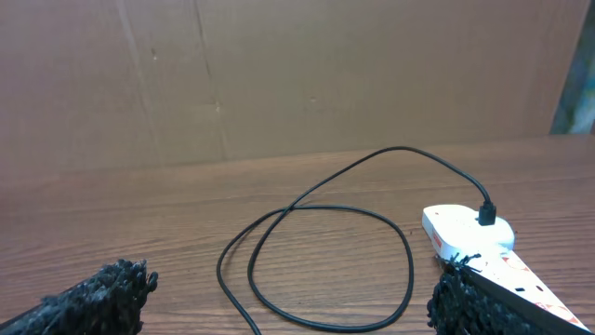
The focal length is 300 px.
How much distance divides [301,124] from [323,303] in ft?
1.276

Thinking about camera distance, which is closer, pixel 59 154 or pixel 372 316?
pixel 372 316

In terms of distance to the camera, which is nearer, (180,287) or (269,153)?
(180,287)

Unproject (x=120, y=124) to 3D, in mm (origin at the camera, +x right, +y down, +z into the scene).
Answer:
(-365, -88, 628)

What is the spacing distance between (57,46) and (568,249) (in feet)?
2.782

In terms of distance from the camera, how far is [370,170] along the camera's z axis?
1.786 ft

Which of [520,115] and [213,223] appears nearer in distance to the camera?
[213,223]

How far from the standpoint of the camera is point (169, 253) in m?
0.393

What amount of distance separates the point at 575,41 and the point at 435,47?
0.244m

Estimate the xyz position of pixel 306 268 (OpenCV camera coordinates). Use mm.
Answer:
(13, 118, 347)

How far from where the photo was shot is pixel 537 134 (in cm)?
61.3

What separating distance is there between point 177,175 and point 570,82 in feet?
2.564

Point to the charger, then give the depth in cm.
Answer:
[487, 214], 29.1 cm

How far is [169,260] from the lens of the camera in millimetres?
382

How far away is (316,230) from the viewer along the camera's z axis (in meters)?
0.407

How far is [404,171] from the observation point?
52.8 centimetres

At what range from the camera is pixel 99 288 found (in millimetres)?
72

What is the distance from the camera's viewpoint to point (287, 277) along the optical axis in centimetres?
33.7
